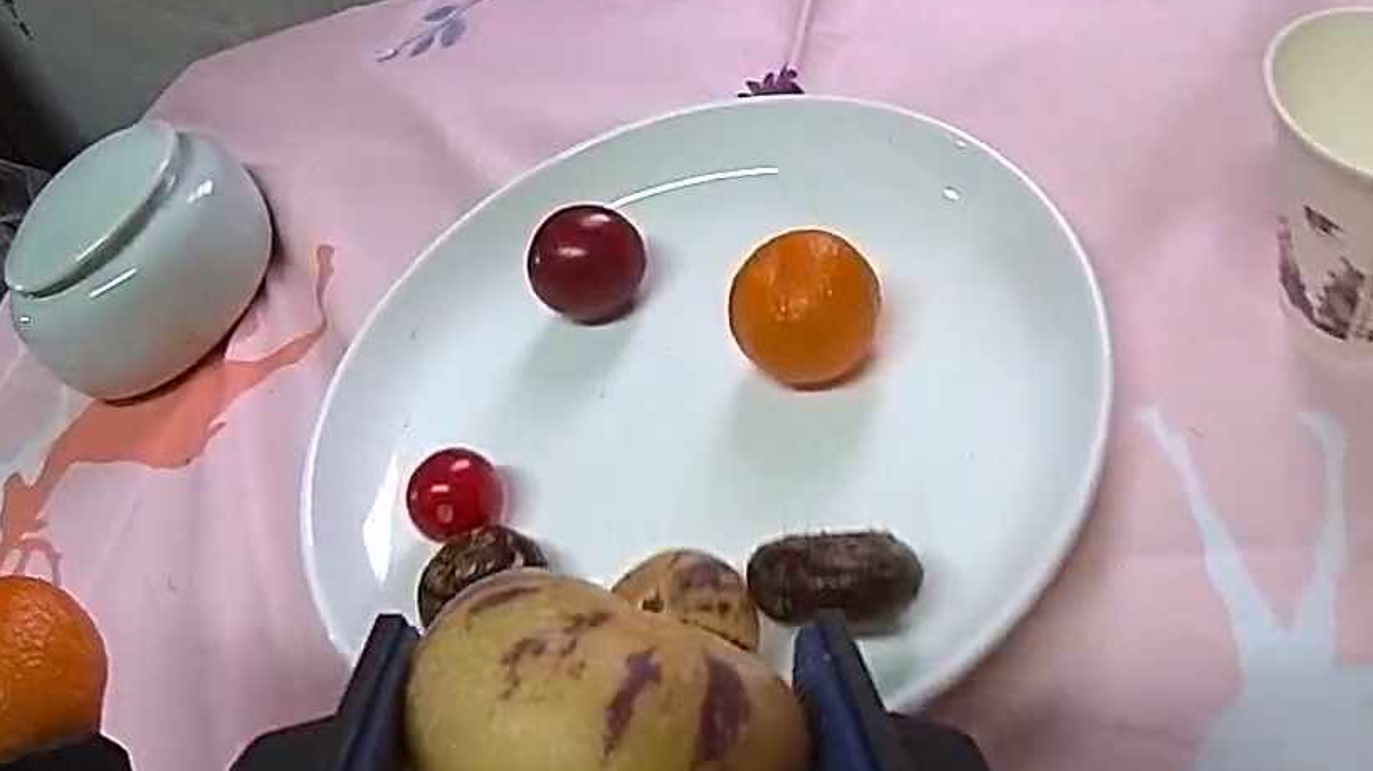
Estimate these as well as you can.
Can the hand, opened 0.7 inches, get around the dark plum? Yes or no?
No
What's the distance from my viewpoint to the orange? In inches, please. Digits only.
6.1
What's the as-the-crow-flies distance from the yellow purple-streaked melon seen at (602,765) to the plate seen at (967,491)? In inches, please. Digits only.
8.1
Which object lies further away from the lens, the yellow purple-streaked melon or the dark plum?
dark plum
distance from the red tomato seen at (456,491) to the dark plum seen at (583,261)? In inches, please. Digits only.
3.6
